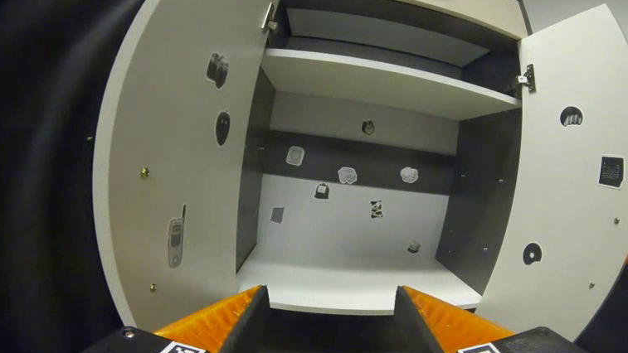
[request] Estimate how far from the lens point (152, 196) is. (in mm) Digits only.
[reply] 143
[request] the camera and point (439, 274) more than 300 mm apart?
[reply] yes
[request] In this photo, does point (474, 169) lie less than 710 mm from the point the shot was taken from?
[reply] yes
[request] How far is point (202, 141) from me, looking through this camera (mm)? Digits only.
[reply] 213
[request] Is point (537, 232) at a shallower depth than point (440, 142)?
[reply] yes
